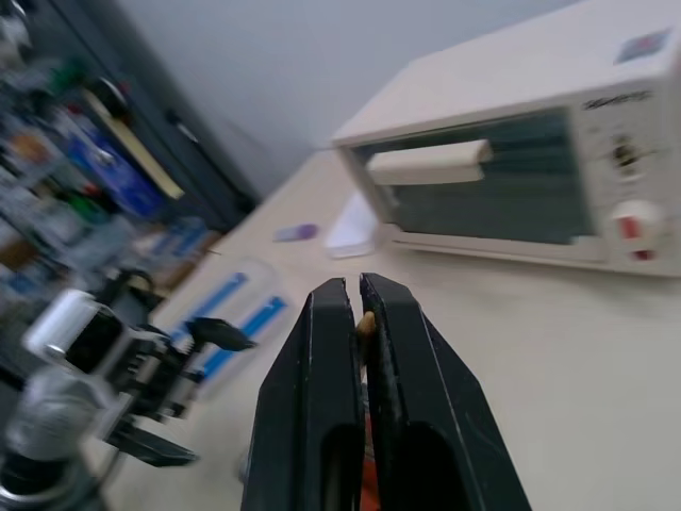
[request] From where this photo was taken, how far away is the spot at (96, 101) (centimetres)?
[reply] That's 110.7 cm.
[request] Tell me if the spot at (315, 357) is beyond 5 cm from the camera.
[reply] Yep
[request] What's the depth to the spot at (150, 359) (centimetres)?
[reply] Estimated at 36.2 cm.
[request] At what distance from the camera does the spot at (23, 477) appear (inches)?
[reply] It's about 15.5 in away.
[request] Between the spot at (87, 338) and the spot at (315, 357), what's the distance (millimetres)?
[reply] About 324 mm, straight-line.
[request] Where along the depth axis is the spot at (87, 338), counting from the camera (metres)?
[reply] I'd say 0.326 m.
